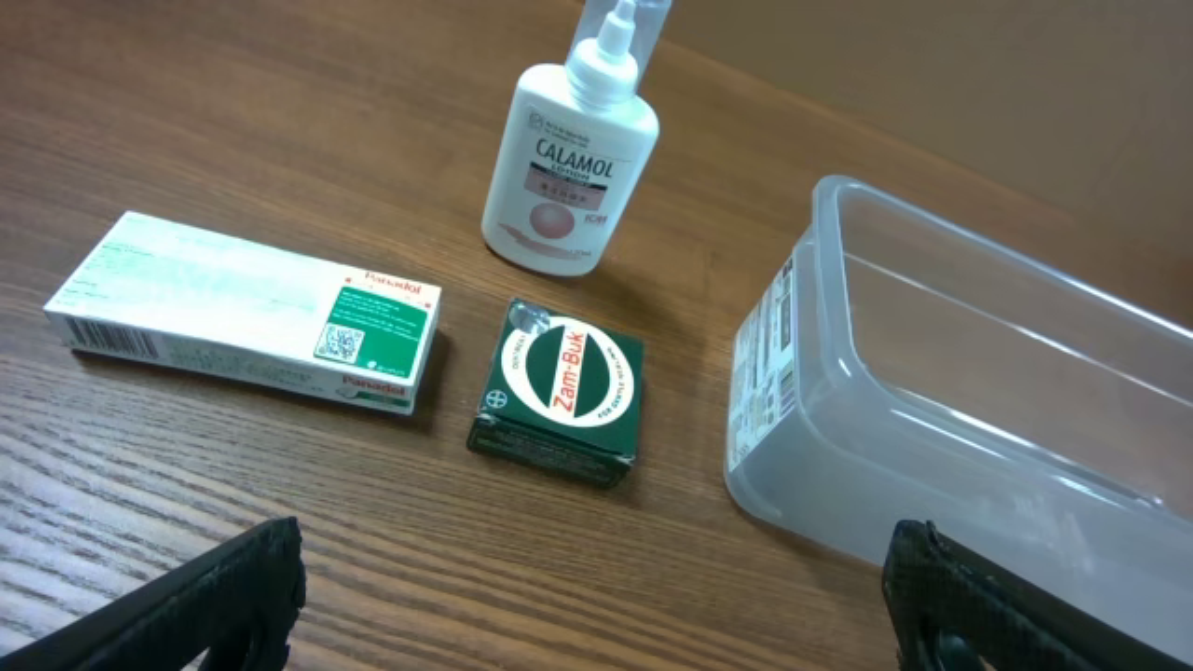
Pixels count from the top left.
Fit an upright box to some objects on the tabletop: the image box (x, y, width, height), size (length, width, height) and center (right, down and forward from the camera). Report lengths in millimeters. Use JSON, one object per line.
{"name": "small dark green box", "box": [468, 298, 175, 188], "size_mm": [61, 61, 27], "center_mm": [-15, 25, 249]}

